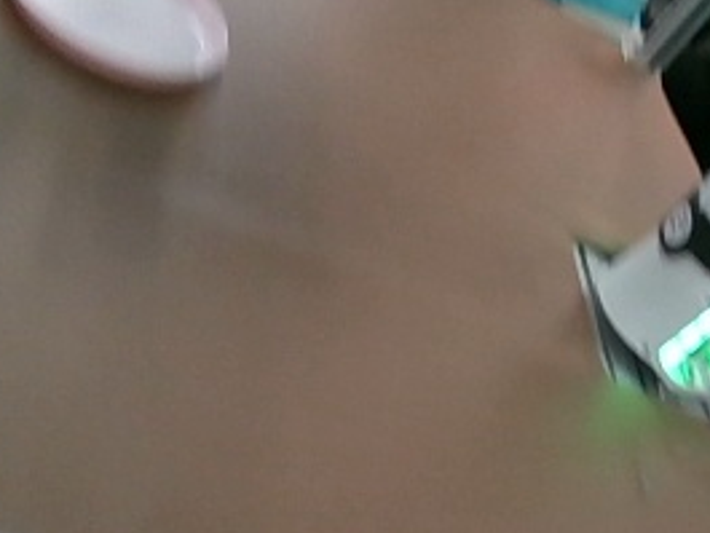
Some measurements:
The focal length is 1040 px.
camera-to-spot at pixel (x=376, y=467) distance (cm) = 71
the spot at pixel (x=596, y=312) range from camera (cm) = 99
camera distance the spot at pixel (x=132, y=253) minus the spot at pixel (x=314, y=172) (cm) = -18
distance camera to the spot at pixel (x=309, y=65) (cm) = 104
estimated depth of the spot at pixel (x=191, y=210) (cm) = 80
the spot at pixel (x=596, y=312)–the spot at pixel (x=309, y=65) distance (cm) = 37
